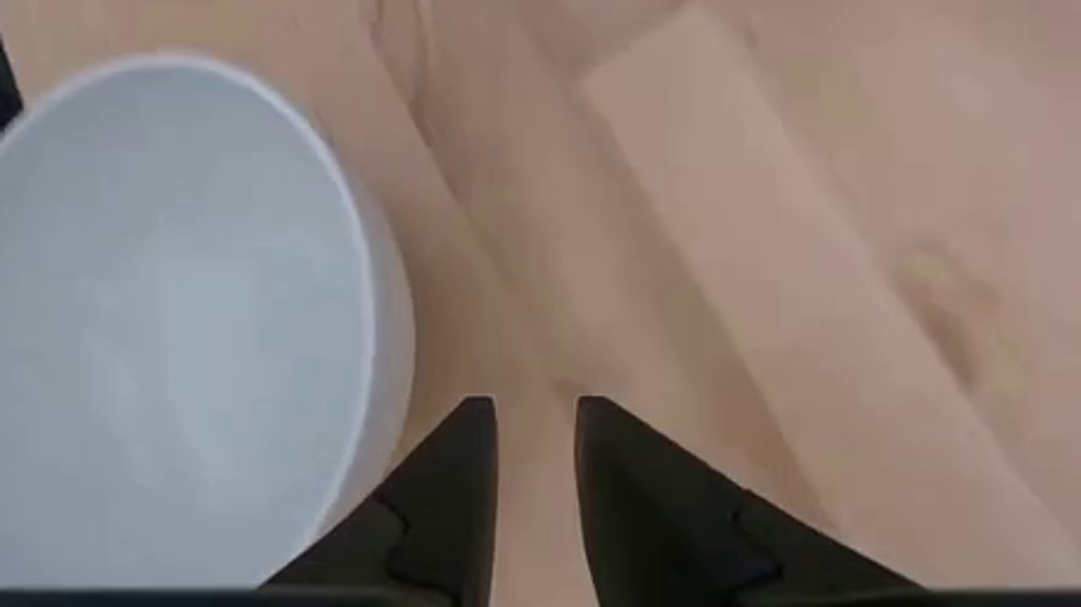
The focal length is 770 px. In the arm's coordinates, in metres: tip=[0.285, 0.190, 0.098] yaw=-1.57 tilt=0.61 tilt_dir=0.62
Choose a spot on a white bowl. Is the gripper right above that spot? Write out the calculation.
White bowl: at (171, 335)
Spot straight below the gripper: (666, 411)
Error right in the image ≈ -0.158 m
Error up in the image ≈ 0.024 m
Image right, in the arm's axes = (cos(yaw), sin(yaw)) = (cos(-1.57), sin(-1.57)) = (0.001, -1.000)
Image up, in the arm's axes = (-sin(yaw), cos(yaw)) = (1.000, 0.001)
Move = error right × image right + error up × image up = -0.158 × (0.001, -1.000) + 0.024 × (1.000, 0.001) = (0.024, 0.158) m
Goal = tip + move = (0.285, 0.190) + (0.024, 0.158) = (0.309, 0.348) m
Distance to move = √(0.024² + 0.158²) = 0.160 m
Lined up (within 0.02 m)? 0.160 ≥ 0.02, so no
